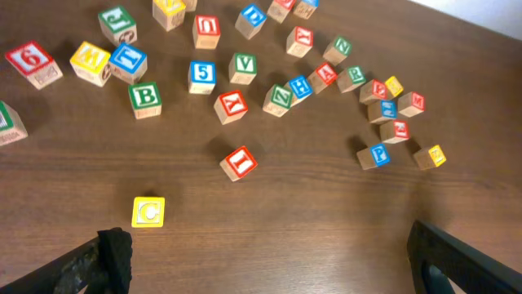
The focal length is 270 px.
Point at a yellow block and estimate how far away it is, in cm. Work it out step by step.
Position in the image: (149, 205)
Endpoints: (133, 212), (164, 212)
Size in the image = 164 - 133 = 31 px
True size ~ 3.0 cm
Distance = focal length * true size / size in the image = 270 * 3.0 / 31 = 26.1 cm
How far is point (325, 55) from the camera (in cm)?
45.0
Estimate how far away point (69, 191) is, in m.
0.276
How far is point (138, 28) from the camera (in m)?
0.348
